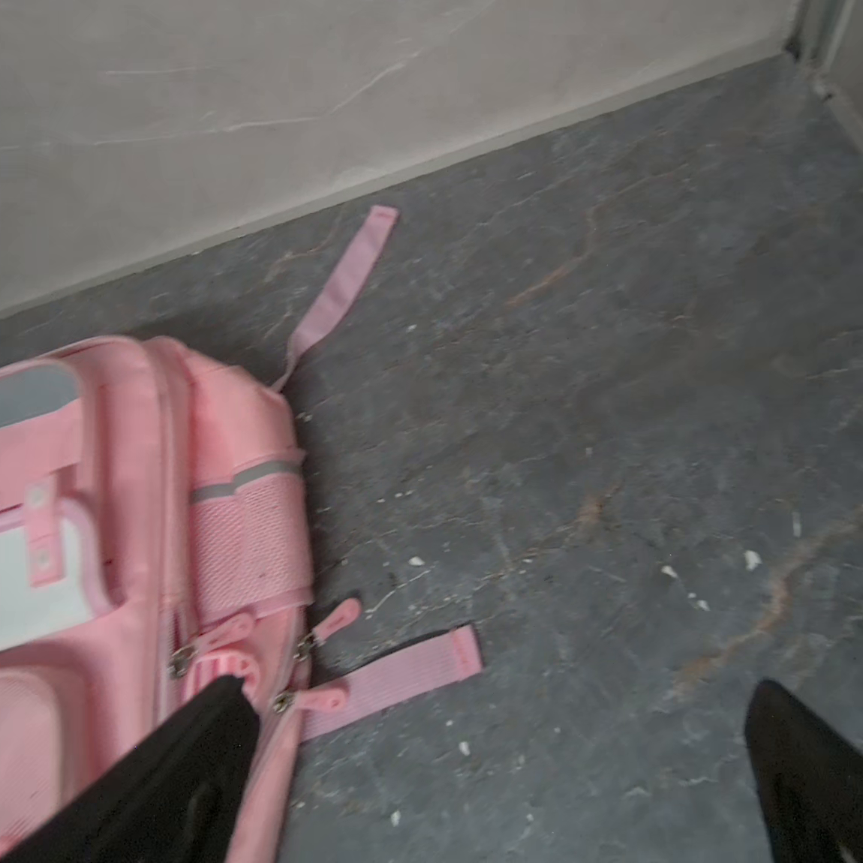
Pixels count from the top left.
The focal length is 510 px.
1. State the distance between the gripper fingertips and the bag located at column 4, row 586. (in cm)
34.1 centimeters
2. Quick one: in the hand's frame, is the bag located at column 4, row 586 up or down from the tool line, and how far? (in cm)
12.3 centimeters down
